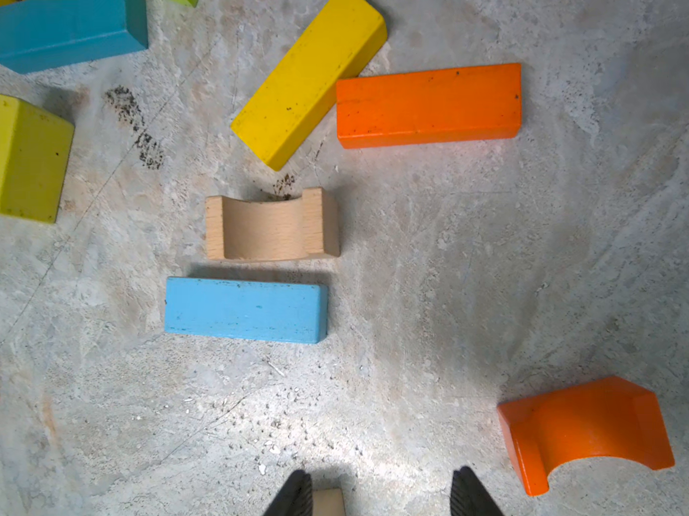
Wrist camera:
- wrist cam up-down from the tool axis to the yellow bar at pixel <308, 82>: up by 102 millimetres
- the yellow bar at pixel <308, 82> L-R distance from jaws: left by 33 millimetres
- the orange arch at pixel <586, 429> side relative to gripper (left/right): right
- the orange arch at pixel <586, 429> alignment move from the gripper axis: right by 99 millimetres, down by 33 millimetres
